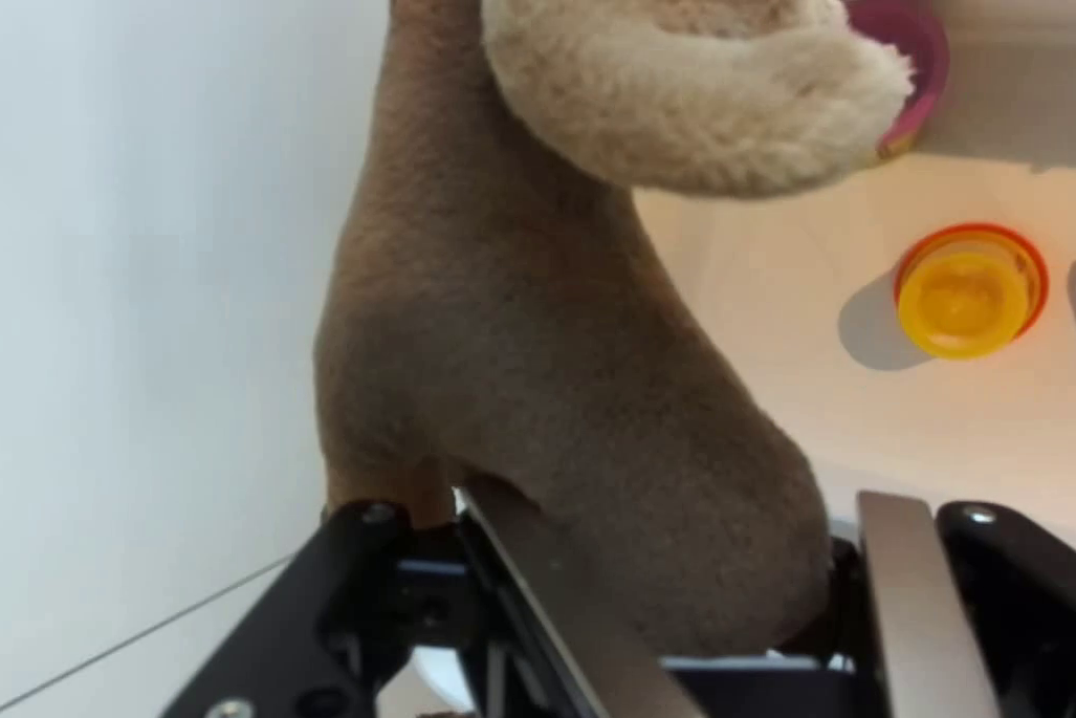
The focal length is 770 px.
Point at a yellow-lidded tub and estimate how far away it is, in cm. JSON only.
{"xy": [963, 304], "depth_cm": 28.9}
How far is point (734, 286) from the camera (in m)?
0.365
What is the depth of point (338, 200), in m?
0.650
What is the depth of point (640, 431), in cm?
11.1
